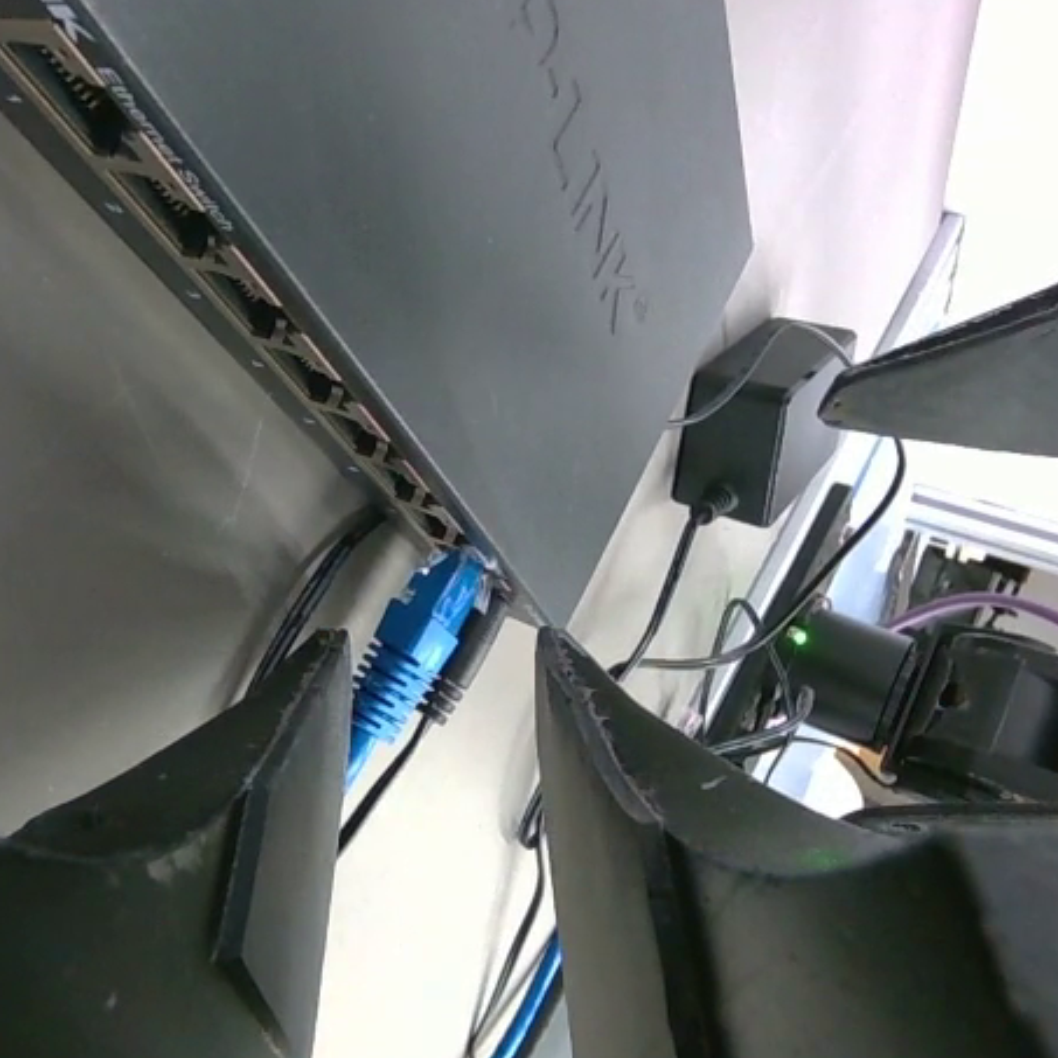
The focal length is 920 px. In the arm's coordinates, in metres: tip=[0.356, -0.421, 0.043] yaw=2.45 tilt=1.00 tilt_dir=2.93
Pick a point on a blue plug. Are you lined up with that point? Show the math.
Blue plug: at (419, 627)
Spot straight below the gripper: (422, 643)
Gap right in the image ≈ 0.000 m
Gap up in the image ≈ 0.003 m
Image right, in the arm's axes = (cos(yaw), sin(yaw)) = (cos(2.45), sin(2.45)) = (-0.770, 0.638)
Image up, in the arm's axes = (-sin(yaw), cos(yaw)) = (-0.638, -0.770)
Move = gap right * image right + gap up * image up = 0.000 * (-0.770, 0.638) + 0.003 * (-0.638, -0.770) = (-0.002, -0.002) m
New position = tip + move = (0.356, -0.421) + (-0.002, -0.002) = (0.354, -0.423) m
Length of the move = sqrt((-0.002)^2 + (-0.002)^2) = 0.003 m
Lined up (within 0.02 m)? 0.003 < 0.02, so yes
